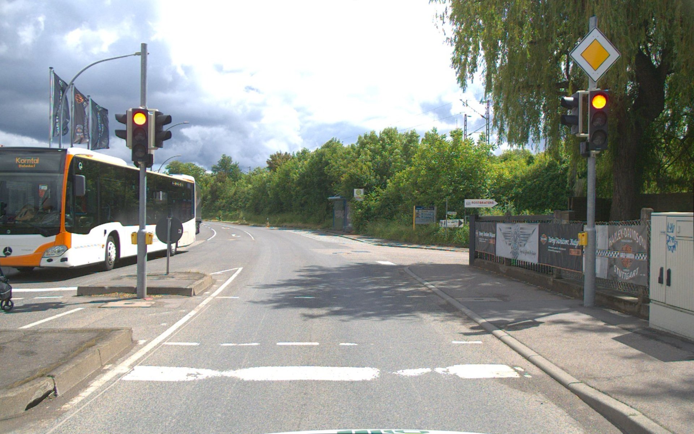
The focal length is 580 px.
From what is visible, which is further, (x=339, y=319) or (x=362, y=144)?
(x=362, y=144)

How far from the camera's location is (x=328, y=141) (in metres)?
63.6

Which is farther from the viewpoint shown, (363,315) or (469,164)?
(469,164)

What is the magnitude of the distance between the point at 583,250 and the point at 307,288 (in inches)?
209

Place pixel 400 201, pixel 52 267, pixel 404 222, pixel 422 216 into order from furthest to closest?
1. pixel 400 201
2. pixel 404 222
3. pixel 422 216
4. pixel 52 267

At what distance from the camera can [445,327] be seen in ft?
26.0

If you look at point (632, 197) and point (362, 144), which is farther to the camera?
point (362, 144)

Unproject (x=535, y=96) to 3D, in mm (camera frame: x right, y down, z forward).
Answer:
(5493, -3352, 17575)

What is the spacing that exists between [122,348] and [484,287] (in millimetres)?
7446

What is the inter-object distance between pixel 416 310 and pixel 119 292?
5288mm

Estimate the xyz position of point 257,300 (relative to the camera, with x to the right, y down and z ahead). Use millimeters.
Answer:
(-1681, 1470, 10326)

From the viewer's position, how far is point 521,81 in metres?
18.7

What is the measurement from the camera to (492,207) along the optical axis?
110 ft

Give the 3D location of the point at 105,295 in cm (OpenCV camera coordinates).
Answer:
(-438, 138, 1035)

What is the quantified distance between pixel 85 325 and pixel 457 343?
494cm

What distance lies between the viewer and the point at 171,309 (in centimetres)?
925

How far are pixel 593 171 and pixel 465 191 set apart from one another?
12.9m

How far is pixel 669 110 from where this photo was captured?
2007cm

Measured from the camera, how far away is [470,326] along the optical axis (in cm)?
799

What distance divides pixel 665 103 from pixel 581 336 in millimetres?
15816

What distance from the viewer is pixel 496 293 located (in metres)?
10.9

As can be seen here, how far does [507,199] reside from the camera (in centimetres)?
3693

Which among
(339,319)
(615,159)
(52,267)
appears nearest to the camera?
(339,319)
